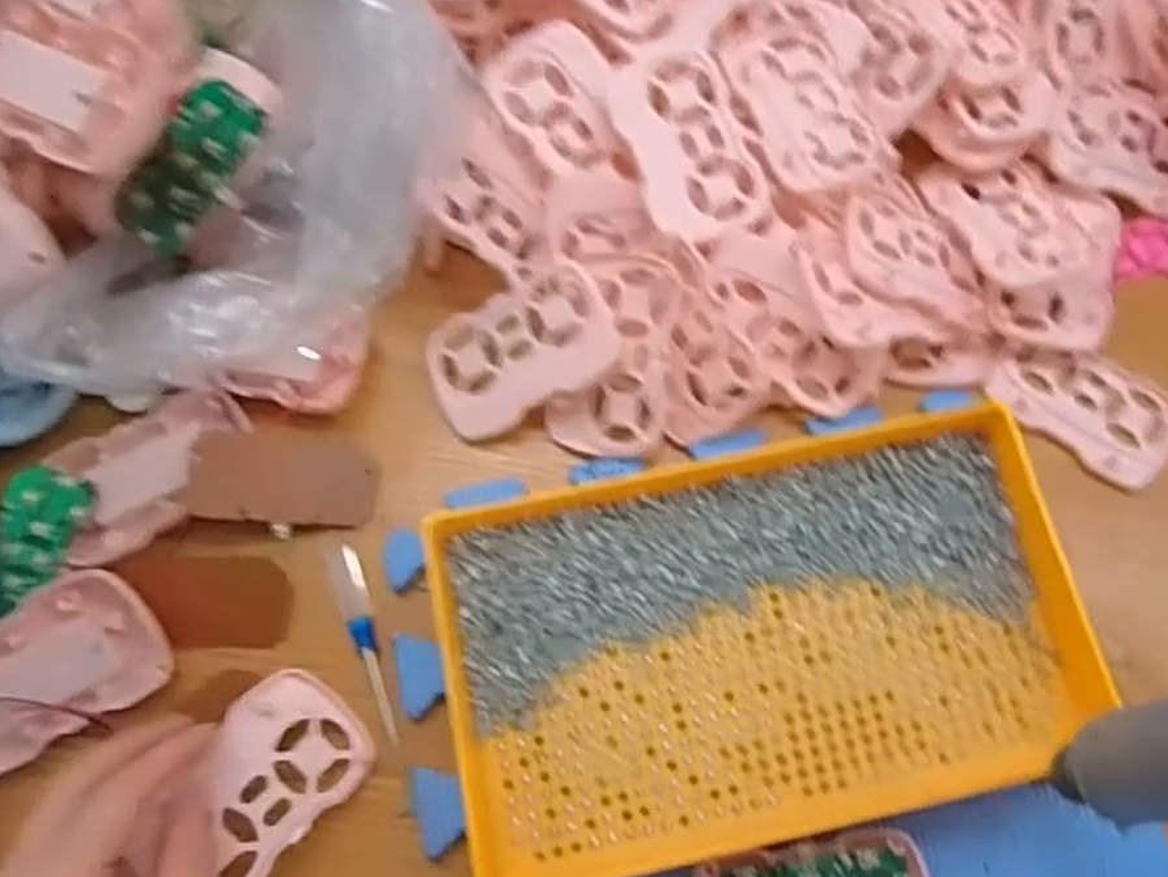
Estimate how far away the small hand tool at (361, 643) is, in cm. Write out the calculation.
Opposite edges: (340, 544), (390, 743)
Real size parallel to the image plane ≈ 8.7 cm
Apparent size = √((390 − 340)² + (743 − 544)²) = 205 px
Focal length ≈ 910 px
Distance = focal length × real size / apparent size = 910 × 8.7 / 205 = 38.6 cm
